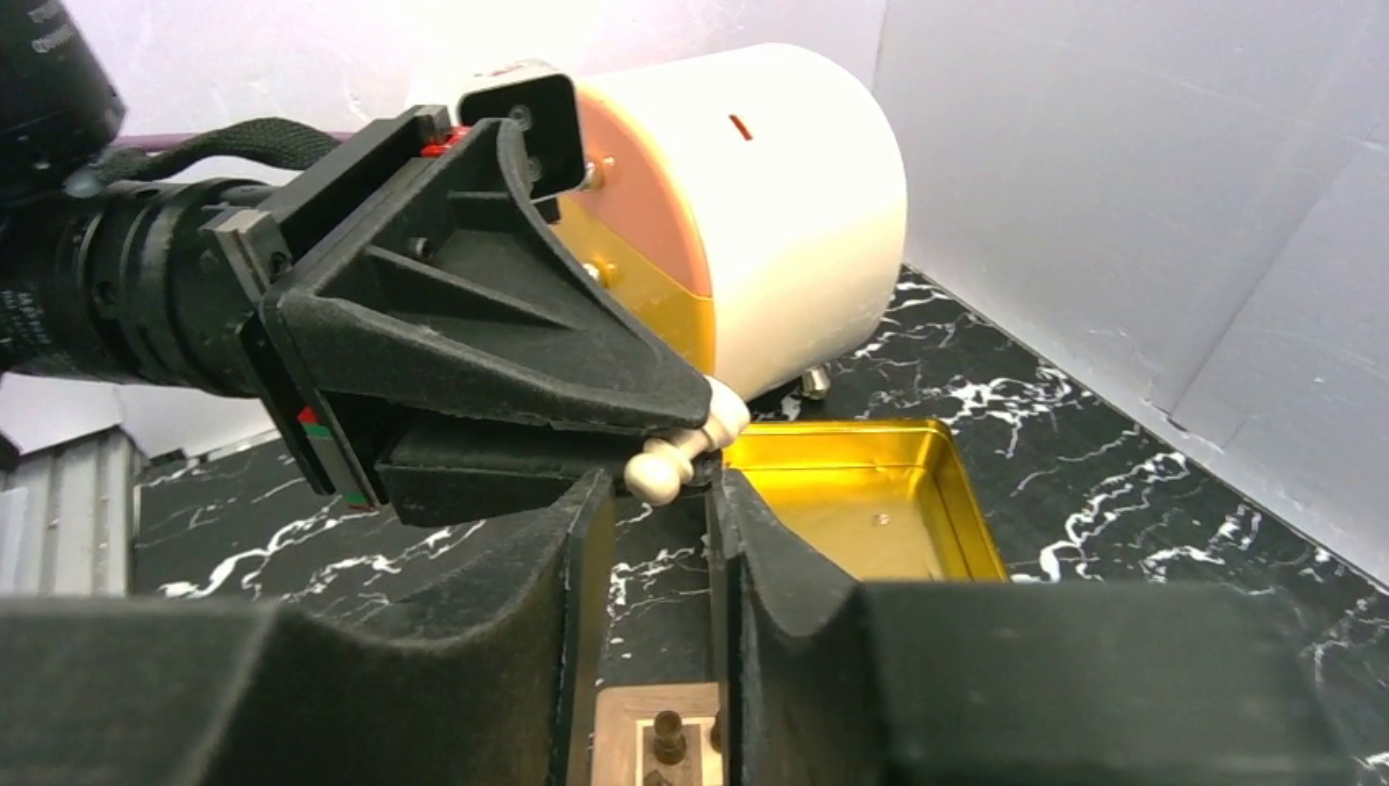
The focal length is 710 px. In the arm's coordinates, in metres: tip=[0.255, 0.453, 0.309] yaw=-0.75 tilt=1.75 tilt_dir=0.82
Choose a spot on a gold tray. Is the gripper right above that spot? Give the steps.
Gold tray: pixel (860, 482)
Spot straight below the gripper: (658, 484)
Gap right in the picture ≈ 0.130 m
Gap up in the picture ≈ 0.256 m
Picture right, in the arm's axes = (cos(yaw), sin(yaw)) = (cos(-0.75), sin(-0.75)) = (0.732, -0.682)
Picture up, in the arm's axes = (-sin(yaw), cos(yaw)) = (0.682, 0.732)
Move = gap right * picture right + gap up * picture up = 0.130 * (0.732, -0.682) + 0.256 * (0.682, 0.732) = (0.270, 0.099) m
Target = tip + move = (0.255, 0.453) + (0.270, 0.099) = (0.525, 0.552) m
Length of the move = sqrt(0.270^2 + 0.099^2) = 0.288 m
Lined up (within 0.02 m)? 0.288 >= 0.02, so no
